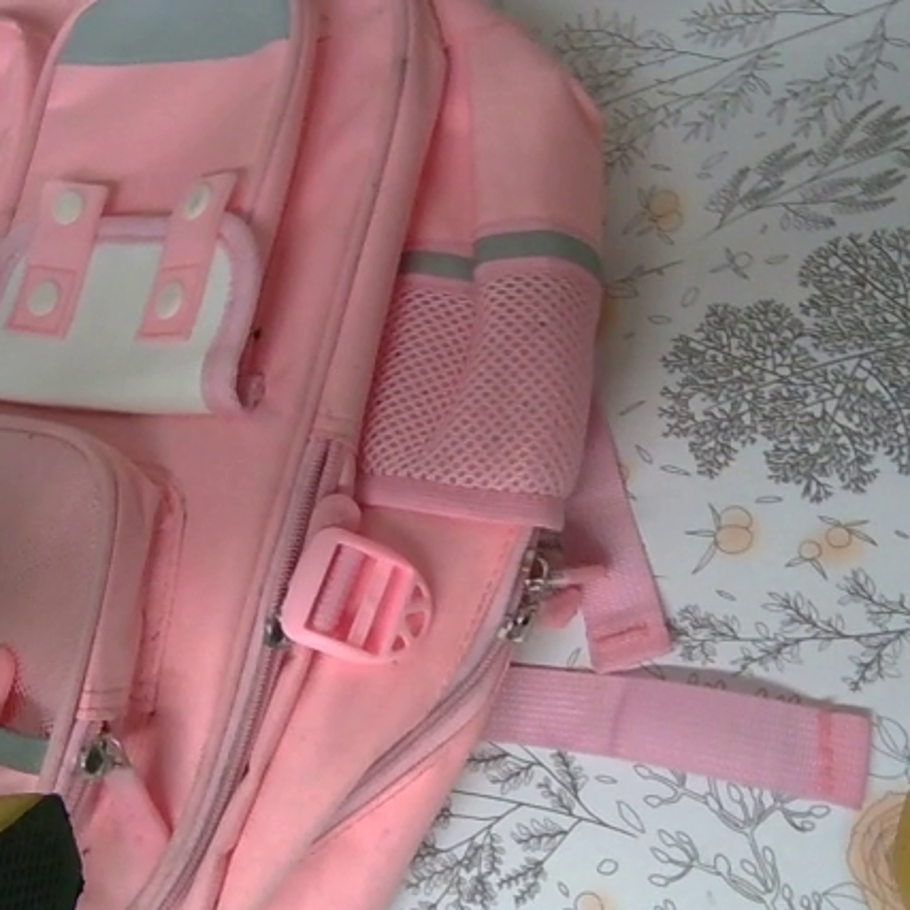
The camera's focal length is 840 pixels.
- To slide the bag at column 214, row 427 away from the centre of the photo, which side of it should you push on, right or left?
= right
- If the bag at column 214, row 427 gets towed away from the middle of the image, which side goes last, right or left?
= right
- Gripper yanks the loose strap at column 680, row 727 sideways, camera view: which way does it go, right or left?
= left
